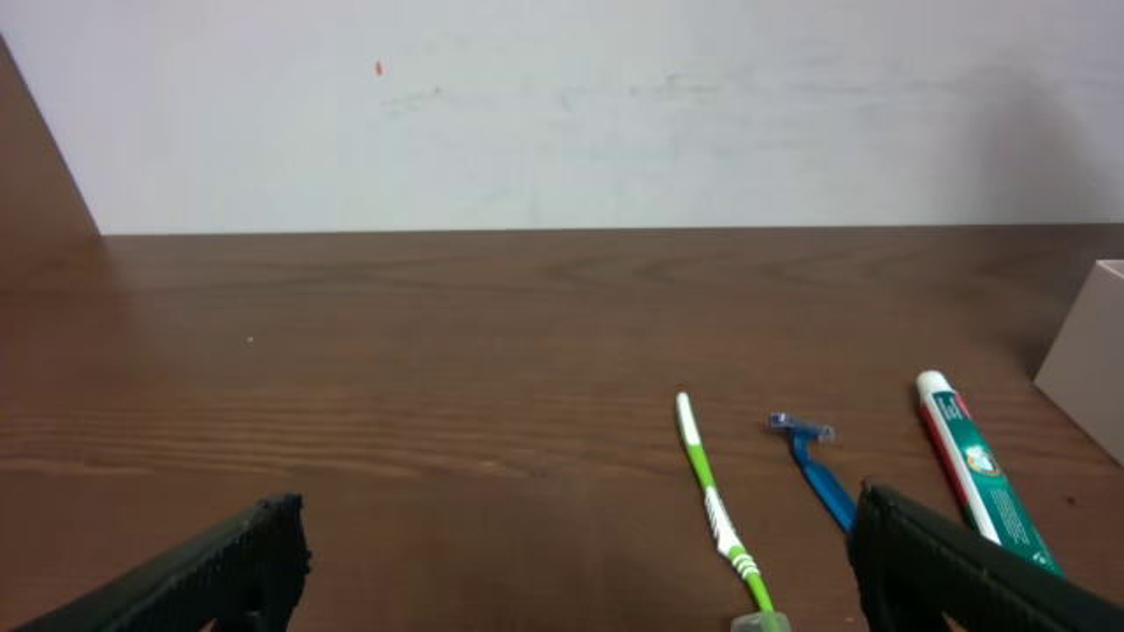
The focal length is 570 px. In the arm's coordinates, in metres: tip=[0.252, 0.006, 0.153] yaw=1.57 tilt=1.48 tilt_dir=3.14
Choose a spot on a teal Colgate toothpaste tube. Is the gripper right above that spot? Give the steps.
Teal Colgate toothpaste tube: at (1001, 520)
Where the gripper would land: below the picture
Error right in the picture ≈ 0.209 m
Error up in the picture ≈ 0.117 m
Picture right, in the arm's axes = (cos(yaw), sin(yaw)) = (cos(1.57), sin(1.57)) = (0.001, 1.000)
Picture up, in the arm's axes = (-sin(yaw), cos(yaw)) = (-1.000, 0.001)
Move = error right × picture right + error up × picture up = 0.209 × (0.001, 1.000) + 0.117 × (-1.000, 0.001) = (-0.117, 0.209) m
New position = tip + move = (0.252, 0.006) + (-0.117, 0.209) = (0.135, 0.215) m
Length of the move = √((-0.117)² + 0.209²) = 0.240 m
Lined up (within 0.02 m)? 0.240 ≥ 0.02, so no
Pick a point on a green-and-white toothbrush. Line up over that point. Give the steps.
Green-and-white toothbrush: at (727, 541)
Where the gripper would land: below the picture
Error right in the picture ≈ 0.078 m
Error up in the picture ≈ 0.113 m
Picture right, in the arm's axes = (cos(yaw), sin(yaw)) = (cos(1.57), sin(1.57)) = (0.001, 1.000)
Picture up, in the arm's axes = (-sin(yaw), cos(yaw)) = (-1.000, 0.001)
Move = error right × picture right + error up × picture up = 0.078 × (0.001, 1.000) + 0.113 × (-1.000, 0.001) = (-0.113, 0.078) m
New position = tip + move = (0.252, 0.006) + (-0.113, 0.078) = (0.139, 0.084) m
Length of the move = √((-0.113)² + 0.078²) = 0.137 m
Lined up before moving (within 0.02 m)? 0.137 ≥ 0.02, so no
